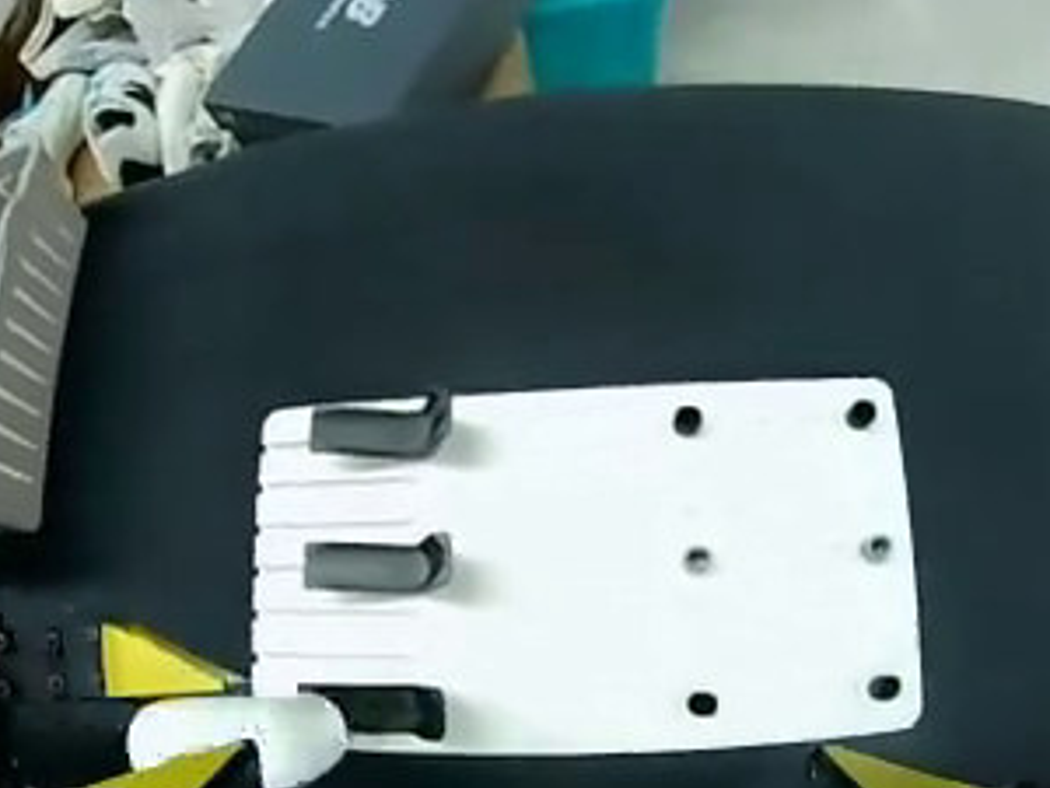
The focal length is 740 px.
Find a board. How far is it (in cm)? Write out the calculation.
Pixel: (610, 569)
Edges: (574, 390), (589, 754)
Size in the image = √((589 - 574)² + (754 - 390)²) = 364 px
Actual size ≈ 15.8 cm
Depth = focal length × actual size / size in the image = 740 × 15.8 / 364 = 32.1 cm
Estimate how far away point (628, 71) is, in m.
1.14
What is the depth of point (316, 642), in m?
0.32
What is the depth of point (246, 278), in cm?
37.6
